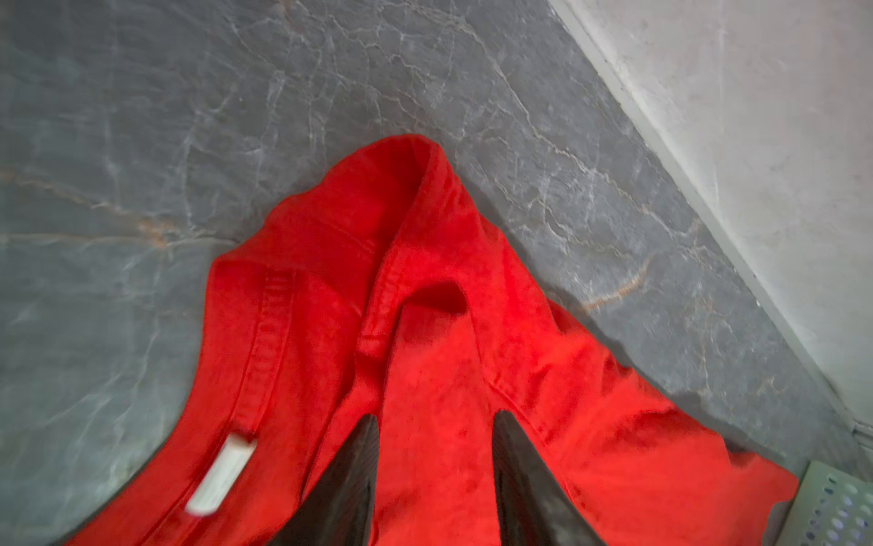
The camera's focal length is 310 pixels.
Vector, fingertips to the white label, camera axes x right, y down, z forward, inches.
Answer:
-3.0, 0.8, 0.8
